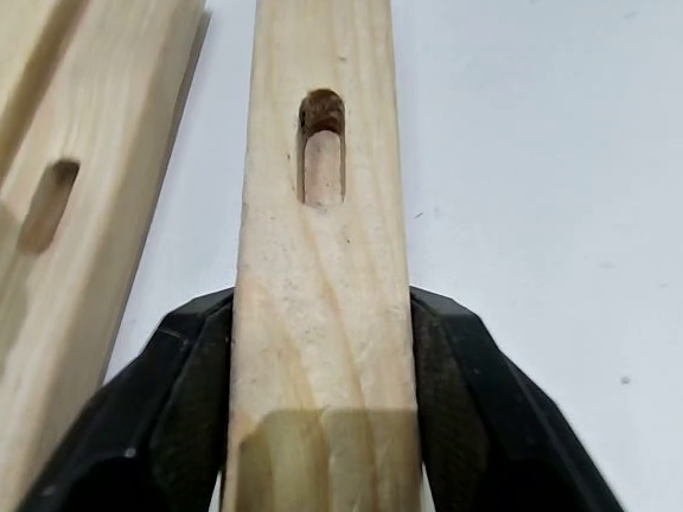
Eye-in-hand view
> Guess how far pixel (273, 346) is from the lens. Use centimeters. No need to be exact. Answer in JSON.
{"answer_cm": 8}
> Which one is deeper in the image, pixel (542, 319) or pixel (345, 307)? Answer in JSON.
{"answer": "pixel (542, 319)"}
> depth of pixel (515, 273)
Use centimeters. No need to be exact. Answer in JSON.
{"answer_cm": 11}
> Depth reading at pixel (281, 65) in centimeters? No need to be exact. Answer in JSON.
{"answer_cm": 10}
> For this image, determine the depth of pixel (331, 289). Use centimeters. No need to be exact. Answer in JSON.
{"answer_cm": 8}
